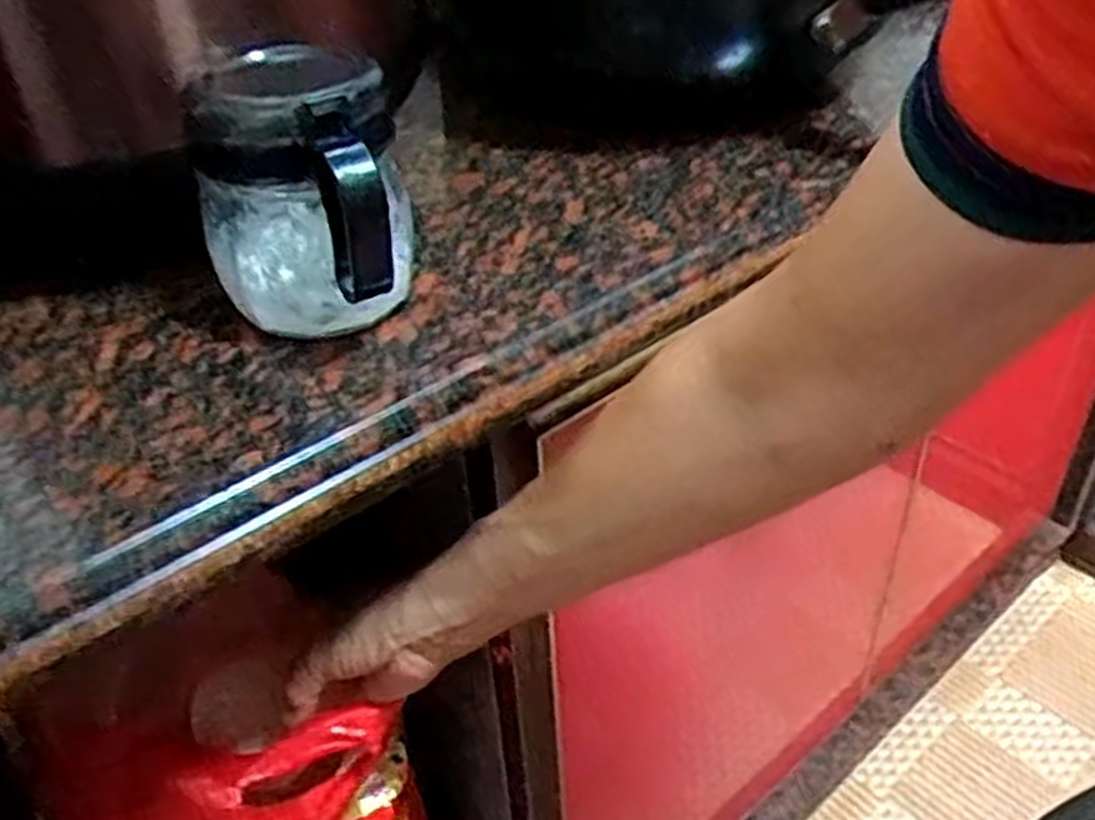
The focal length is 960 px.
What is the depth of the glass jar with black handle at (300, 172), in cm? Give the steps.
Edges: (300, 42), (300, 339)
Real size ≈ 11.8 cm
Size in pixels = 339 − 42 = 297 px
Depth = focal length × real size / size in pixels = 960 × 11.8 / 297 = 38.1 cm
